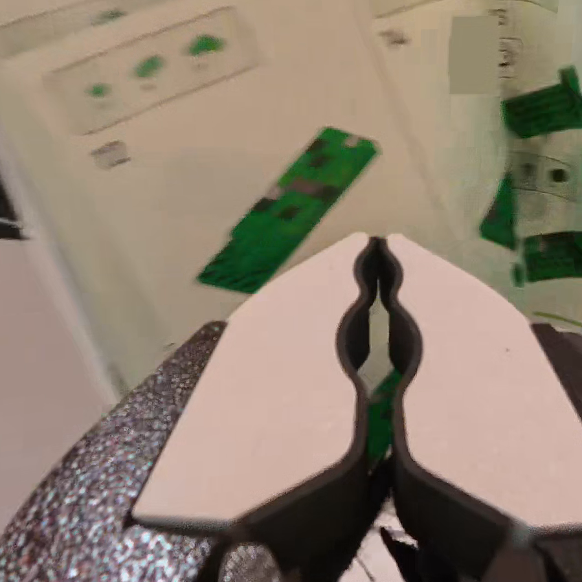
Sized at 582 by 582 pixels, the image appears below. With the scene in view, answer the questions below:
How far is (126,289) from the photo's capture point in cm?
15.8

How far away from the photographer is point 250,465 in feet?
0.24

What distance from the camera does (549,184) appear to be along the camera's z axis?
183 mm

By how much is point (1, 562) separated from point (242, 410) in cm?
3.2

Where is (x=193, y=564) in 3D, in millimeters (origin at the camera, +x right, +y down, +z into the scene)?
(-10, 31, 63)

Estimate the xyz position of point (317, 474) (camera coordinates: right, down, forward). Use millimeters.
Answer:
(4, 24, 70)

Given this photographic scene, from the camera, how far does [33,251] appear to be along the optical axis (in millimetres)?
504

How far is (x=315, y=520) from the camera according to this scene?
0.231ft

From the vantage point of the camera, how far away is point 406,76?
16.7cm

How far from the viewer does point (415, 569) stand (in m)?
0.30

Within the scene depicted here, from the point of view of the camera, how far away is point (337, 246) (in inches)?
4.70

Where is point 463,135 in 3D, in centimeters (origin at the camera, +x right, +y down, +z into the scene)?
(6.3, -5.6, 17.7)

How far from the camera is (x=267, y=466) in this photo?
72mm
